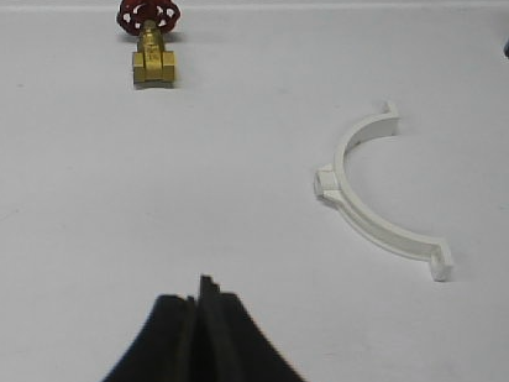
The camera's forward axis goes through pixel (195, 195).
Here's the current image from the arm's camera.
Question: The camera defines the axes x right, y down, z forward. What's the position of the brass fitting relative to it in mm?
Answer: [-33, -103, 480]

